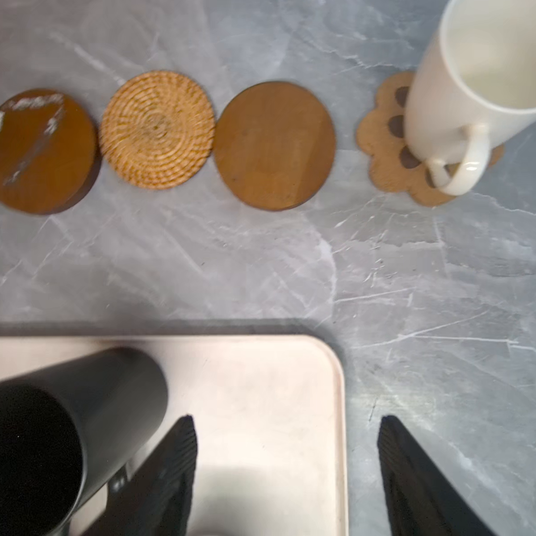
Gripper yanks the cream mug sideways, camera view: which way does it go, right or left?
left
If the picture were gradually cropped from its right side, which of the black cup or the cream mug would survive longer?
the black cup
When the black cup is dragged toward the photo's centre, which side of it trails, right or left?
left
